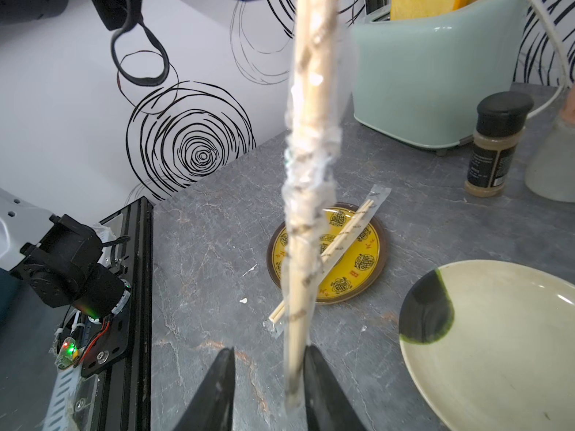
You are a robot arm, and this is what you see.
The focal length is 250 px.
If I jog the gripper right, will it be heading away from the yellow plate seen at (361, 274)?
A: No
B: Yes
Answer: A
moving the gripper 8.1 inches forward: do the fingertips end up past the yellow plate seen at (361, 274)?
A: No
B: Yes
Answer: B
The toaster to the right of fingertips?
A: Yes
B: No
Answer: A
